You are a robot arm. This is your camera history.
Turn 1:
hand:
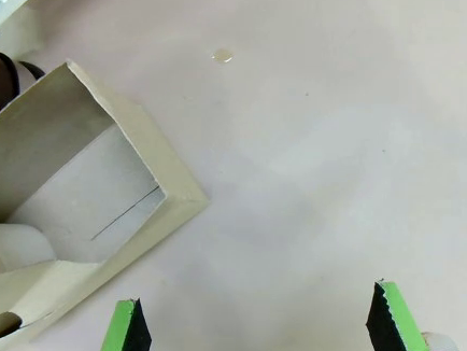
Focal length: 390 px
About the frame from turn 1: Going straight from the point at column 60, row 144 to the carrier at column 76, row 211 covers 0.05 meters.
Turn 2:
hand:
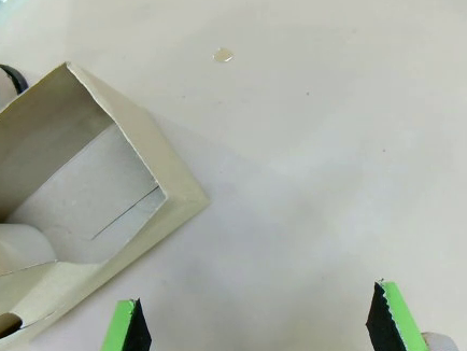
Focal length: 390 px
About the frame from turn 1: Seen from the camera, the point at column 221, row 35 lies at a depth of 0.26 meters.
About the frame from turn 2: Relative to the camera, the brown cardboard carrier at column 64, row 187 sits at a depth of 0.26 meters.
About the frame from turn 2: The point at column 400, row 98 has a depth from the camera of 0.24 meters.
